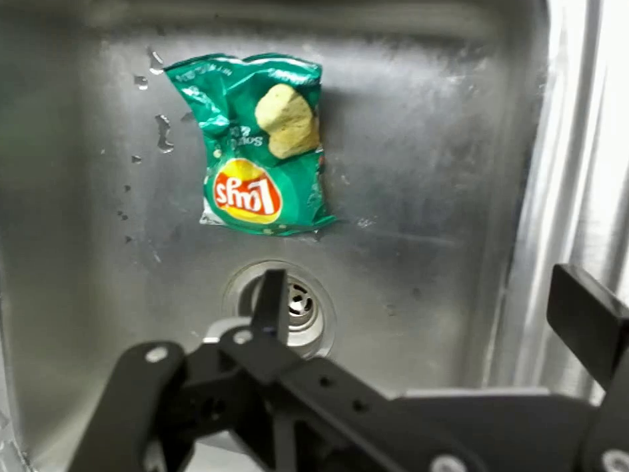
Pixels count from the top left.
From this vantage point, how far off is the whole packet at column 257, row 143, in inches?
14.2 inches
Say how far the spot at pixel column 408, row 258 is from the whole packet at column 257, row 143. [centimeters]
15.5 centimeters
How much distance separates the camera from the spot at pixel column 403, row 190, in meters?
0.388 meters
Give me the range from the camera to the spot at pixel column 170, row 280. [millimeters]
479 millimeters
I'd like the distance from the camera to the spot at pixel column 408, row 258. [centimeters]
40.3 centimeters
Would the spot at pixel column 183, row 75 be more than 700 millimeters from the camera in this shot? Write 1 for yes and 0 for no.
0
